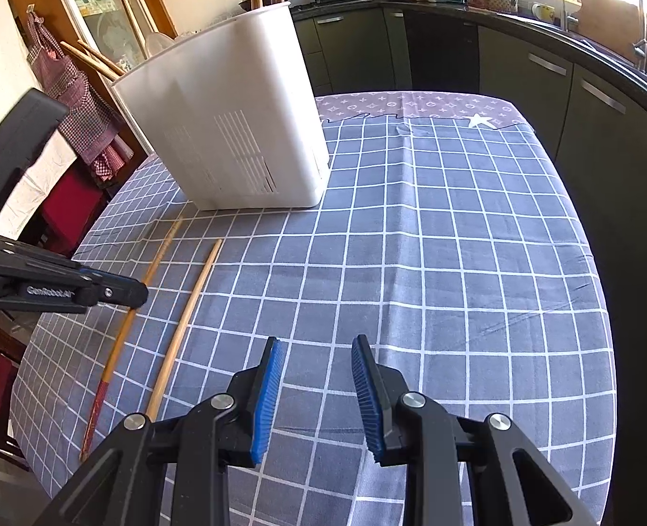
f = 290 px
### How do the point at 192,424 and the point at 378,227 compare, which is closer to the camera?
The point at 192,424.

### I want to know how far the point at 505,349 is from the camera. Measure in centimetres.
13.5 cm.

### I'd like the distance from the camera to the point at 326,158. Measure in centimetres.
23.6 cm.

### distance camera the point at 472,357
Measure in centimetres.
13.9 cm.

### If you measured straight from the point at 326,158 to the point at 505,349 with a ruler, what would you get, in centimetres?
19.6 cm.

